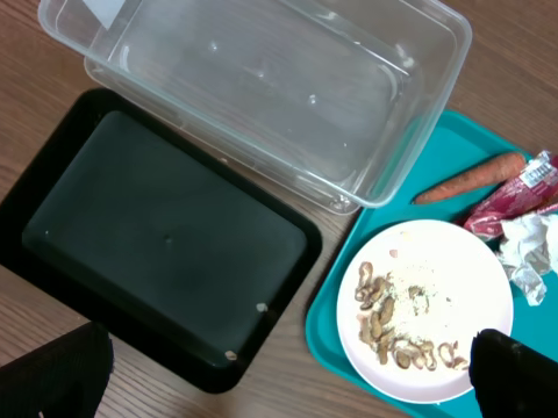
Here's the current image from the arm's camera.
Reading the image from its top edge downward, does the red wrapper come before the white tissue? Answer: yes
Suppose the picture is drawn on a screen starting at its bottom row. Which shows up first, the red wrapper or the white tissue? Answer: the white tissue
